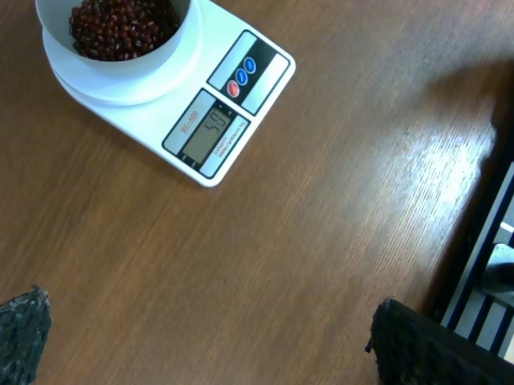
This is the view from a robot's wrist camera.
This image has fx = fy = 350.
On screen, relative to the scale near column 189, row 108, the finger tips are lower.
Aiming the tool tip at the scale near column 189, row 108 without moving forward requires 26 millimeters left and 2 millimeters up.
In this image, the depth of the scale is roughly 317 millimeters.
